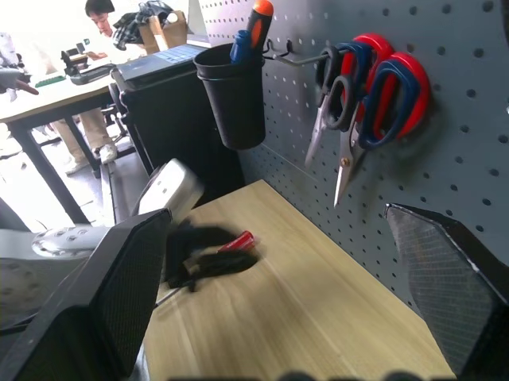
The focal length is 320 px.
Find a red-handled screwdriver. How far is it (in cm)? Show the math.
Location: (260, 19)
Edge pixels: (248, 22), (268, 28)
Span in pixels = √((268 − 248)² + (28 − 22)²) = 21 px
Physical span ≈ 2.2 cm
Depth = focal length × physical span ÷ span in pixels = 320 × 2.2 ÷ 21 = 33.5 cm
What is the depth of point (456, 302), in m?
0.072
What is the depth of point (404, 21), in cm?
21.7
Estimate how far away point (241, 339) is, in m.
0.360
